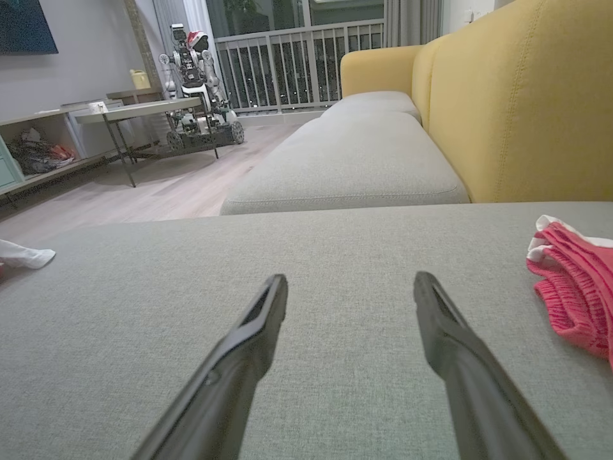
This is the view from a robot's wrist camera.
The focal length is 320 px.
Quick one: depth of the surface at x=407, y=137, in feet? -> approx. 3.3 feet
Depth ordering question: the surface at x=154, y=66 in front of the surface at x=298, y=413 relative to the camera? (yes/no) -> no
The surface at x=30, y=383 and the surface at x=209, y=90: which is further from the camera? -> the surface at x=209, y=90
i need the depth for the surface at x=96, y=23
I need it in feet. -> approx. 9.9 feet
